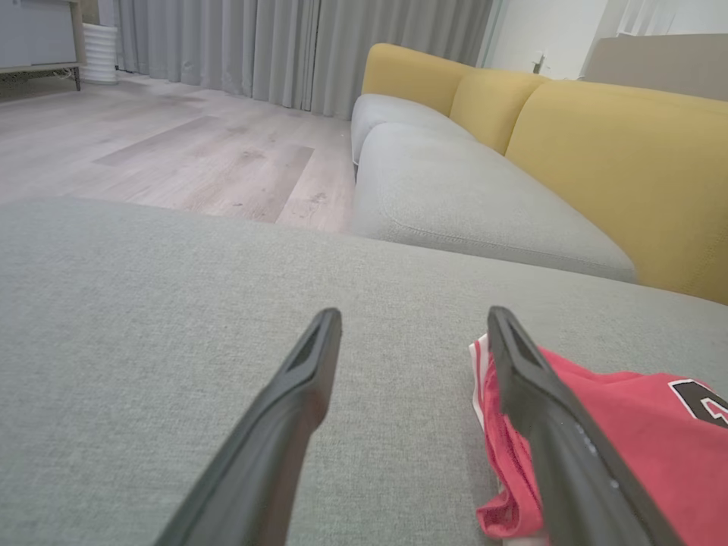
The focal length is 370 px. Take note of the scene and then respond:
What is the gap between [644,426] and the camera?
0.596 feet

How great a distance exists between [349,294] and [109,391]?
0.172m

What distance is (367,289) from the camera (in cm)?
33.2

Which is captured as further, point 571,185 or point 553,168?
point 553,168

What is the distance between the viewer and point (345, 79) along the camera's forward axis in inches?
134.26

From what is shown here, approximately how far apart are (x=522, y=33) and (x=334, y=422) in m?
2.948

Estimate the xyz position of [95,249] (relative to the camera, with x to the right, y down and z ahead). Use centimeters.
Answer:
(-22.4, -2.0, 33.7)

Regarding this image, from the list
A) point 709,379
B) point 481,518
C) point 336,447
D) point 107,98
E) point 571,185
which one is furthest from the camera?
point 107,98

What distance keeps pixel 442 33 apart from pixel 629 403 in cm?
376.4

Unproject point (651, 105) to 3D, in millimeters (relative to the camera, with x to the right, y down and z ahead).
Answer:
(697, -414, 818)

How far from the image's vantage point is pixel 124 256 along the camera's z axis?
0.328 m

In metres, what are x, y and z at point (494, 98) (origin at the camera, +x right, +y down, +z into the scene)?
(0.642, -0.858, 1.775)

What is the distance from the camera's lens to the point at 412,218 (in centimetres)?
64.5

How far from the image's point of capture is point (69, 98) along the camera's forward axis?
226.8cm

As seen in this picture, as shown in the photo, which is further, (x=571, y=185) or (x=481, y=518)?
(x=571, y=185)

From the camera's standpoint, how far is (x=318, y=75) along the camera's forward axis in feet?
11.163

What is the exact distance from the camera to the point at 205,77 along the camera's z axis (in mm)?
3452

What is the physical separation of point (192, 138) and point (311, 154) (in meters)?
0.602

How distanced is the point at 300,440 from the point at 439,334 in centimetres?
22.6

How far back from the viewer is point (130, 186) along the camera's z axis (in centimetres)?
137.0

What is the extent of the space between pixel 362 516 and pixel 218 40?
3.958 meters

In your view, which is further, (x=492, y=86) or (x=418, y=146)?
(x=492, y=86)

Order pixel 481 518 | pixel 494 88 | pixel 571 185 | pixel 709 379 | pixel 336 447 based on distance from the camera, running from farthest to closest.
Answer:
pixel 494 88 → pixel 571 185 → pixel 709 379 → pixel 336 447 → pixel 481 518
